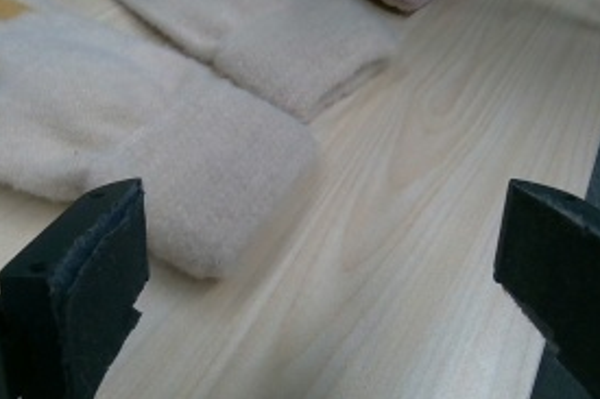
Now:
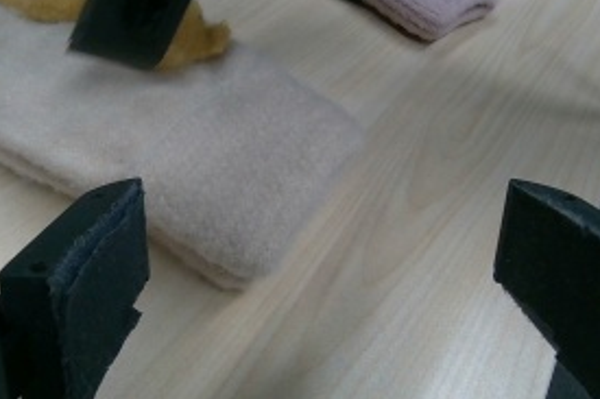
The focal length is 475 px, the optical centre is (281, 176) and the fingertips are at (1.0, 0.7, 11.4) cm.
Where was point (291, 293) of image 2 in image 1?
[267, 282]
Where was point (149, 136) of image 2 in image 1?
[119, 139]
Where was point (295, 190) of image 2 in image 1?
[264, 186]
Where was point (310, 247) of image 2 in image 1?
[287, 233]
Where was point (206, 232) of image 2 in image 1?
[171, 224]
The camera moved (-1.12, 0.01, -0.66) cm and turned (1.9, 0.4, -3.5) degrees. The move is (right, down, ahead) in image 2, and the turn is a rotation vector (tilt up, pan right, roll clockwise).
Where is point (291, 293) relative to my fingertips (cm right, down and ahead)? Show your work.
Match in image 1: (267, 282)
Lens distortion: small
With the camera's turn undone = (267, 282) rotated by (-1.9, -0.4, 3.5) degrees = (257, 298)
Parallax in x = 257 - 291 = -34 px
Pixels from centre = 257 - 281 = -24 px
Depth = (focal length × move right - pixels from centre × move ahead) / parallax = (475 × (-1.12) - (-24) × (-0.66)) / (-34) = (-532 - 15.84) / (-34) = -547.84 / (-34) = 16.1 cm
Right of the camera = (x - centre x) × depth / focal length = (291 - 281) × 16.1 / 475 = 0.3 cm
Down from the camera = (y - centre y) × depth / focal length = (293 - 176) × 16.1 / 475 = 4.0 cm
Offset = (right, down, depth) - fingertips = (0.3, 4.0, 16.1) - (1.0, 0.7, 11.4) = (-0.7, 3.3, 4.7) cm
Is that point where the fingertips would close? no
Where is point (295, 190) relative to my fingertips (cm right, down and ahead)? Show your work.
Match in image 1: (264, 186)
Lens distortion: small
With the camera's turn undone = (264, 186) rotated by (-1.9, -0.4, 3.5) degrees = (260, 201)
Parallax in x = 260 - 295 = -35 px
Pixels from centre = 260 - 281 = -21 px
Depth = (focal length × move right - pixels from centre × move ahead) / parallax = (475 × (-1.12) - (-21) × (-0.66)) / (-35) = (-532 - 13.86) / (-35) = -545.86 / (-35) = 15.6 cm
Right of the camera = (x - centre x) × depth / focal length = (295 - 281) × 15.6 / 475 = 0.5 cm
Down from the camera = (y - centre y) × depth / focal length = (190 - 176) × 15.6 / 475 = 0.5 cm
Offset = (right, down, depth) - fingertips = (0.5, 0.5, 15.6) - (1.0, 0.7, 11.4) = (-0.5, -0.2, 4.2) cm
Is that point where the fingertips would close? no
